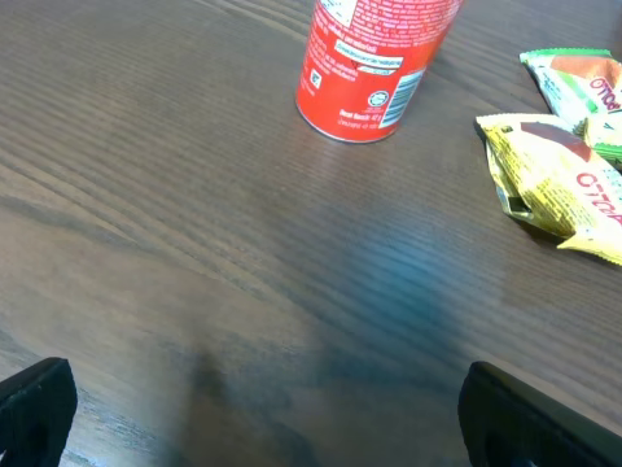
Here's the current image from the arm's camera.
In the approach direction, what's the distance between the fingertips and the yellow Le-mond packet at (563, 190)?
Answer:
13 cm from the fingertips.
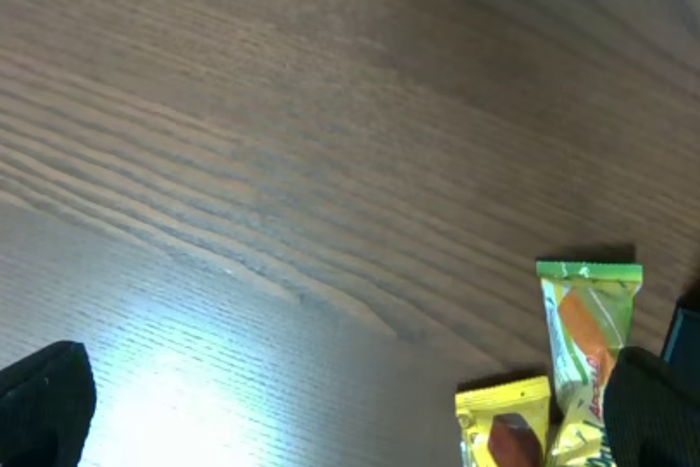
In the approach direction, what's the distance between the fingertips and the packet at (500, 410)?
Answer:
15 cm from the fingertips.
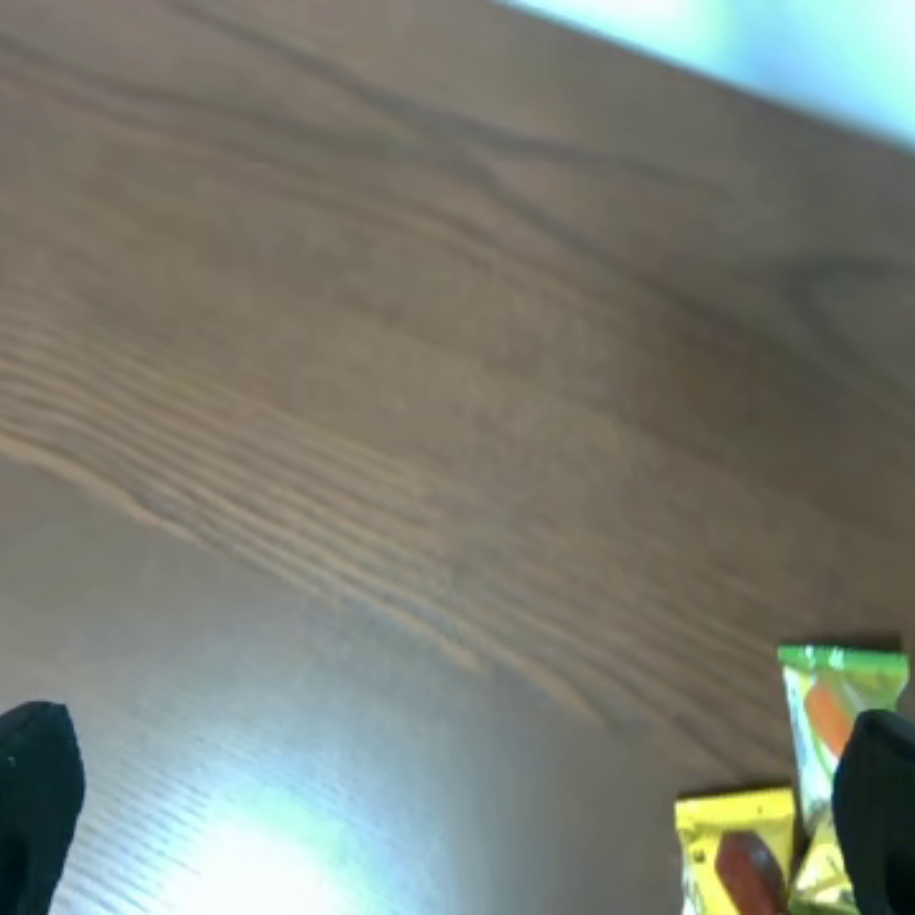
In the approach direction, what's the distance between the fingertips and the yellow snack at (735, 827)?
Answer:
19 cm from the fingertips.
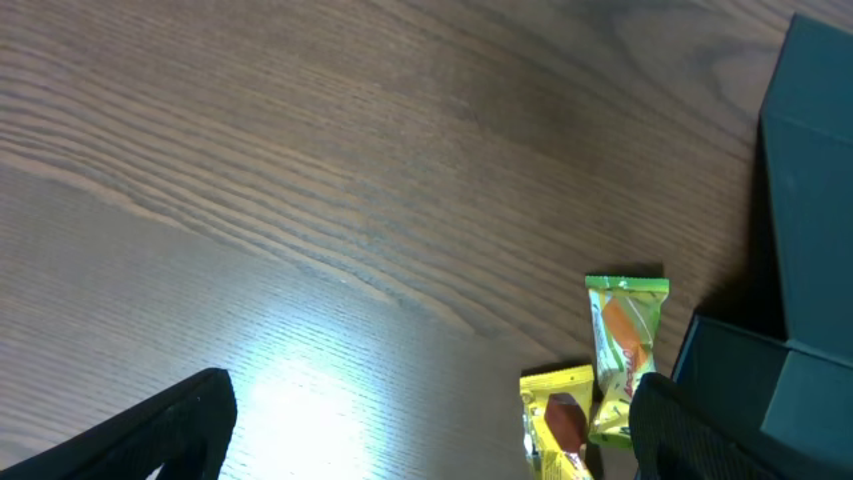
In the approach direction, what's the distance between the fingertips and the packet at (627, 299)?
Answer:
19 cm from the fingertips.
